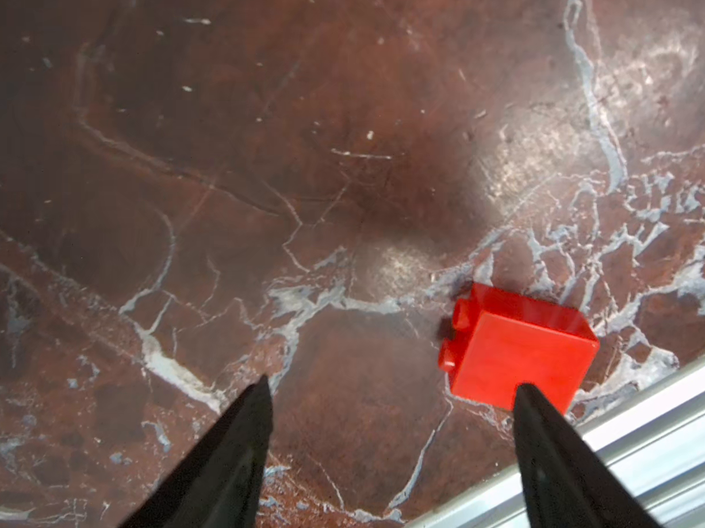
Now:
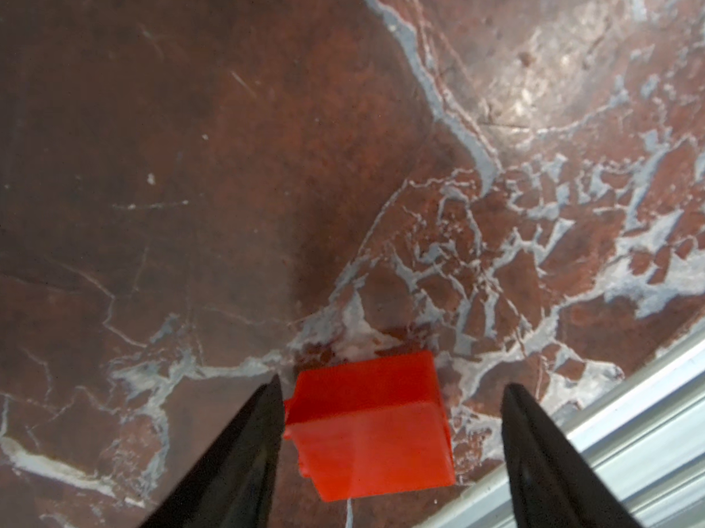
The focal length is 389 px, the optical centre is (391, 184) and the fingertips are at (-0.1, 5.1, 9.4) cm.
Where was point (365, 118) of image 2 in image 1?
[541, 120]
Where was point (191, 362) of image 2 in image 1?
[339, 292]
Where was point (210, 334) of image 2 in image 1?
[364, 269]
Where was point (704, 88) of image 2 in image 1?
out of view
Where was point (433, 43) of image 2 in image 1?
[603, 78]
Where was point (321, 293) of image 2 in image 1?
[464, 250]
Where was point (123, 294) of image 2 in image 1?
[309, 223]
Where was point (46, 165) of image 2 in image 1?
[297, 109]
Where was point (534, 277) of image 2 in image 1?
[629, 266]
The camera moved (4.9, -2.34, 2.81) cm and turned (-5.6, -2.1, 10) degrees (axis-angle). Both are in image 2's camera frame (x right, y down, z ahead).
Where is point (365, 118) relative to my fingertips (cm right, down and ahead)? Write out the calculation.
Same point in image 1: (541, 120)
Lens distortion: small
With the camera's turn undone = (541, 120) rotated by (5.6, 2.1, -10) degrees = (544, 51)
Disparity in x = 544 − 365 = 179 px
Pixels from centre = 544 − 391 = 153 px
Depth = (focal length × move right − pixels from centre × move ahead) / disparity = (389 × 4.9 − 153 × 2.81) / 179 = (1906.1 − 429.93) / 179 = 1476.17 / 179 = 8.2 cm
Right of the camera = (x − centre x) × depth / focal length = (365 − 391) × 8.2 / 389 = -0.5 cm
Down from the camera = (y − centre y) × depth / focal length = (118 − 184) × 8.2 / 389 = -1.4 cm
From the fingertips = (right, down, depth) − fingertips = (-0.5, -1.4, 8.2) − (-0.1, 5.1, 9.4) = (-0.4, -6.5, -1.2) cm
Would the fingertips close on that exact spot? no
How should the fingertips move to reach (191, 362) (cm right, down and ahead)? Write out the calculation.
Same point in image 1: (339, 292)
Lens distortion: small
With the camera's turn undone = (339, 292) rotated by (5.6, 2.1, -10) degrees = (370, 258)
Disparity in x = 370 − 191 = 179 px
Pixels from centre = 370 − 391 = -21 px
Depth = (focal length × move right − pixels from centre × move ahead) / disparity = (389 × 4.9 − (-21) × 2.81) / 179 = (1906.1 − (-59.01)) / 179 = 1965.11 / 179 = 11.0 cm
Right of the camera ≈ -5.7 cm
Down from the camera ≈ 4.7 cm
From the fingertips = (right, down, depth) − fingertips = (-5.7, 4.7, 11.0) − (-0.1, 5.1, 9.4) = (-5.6, -0.4, 1.6) cm
Would the fingertips close on that exact spot? no
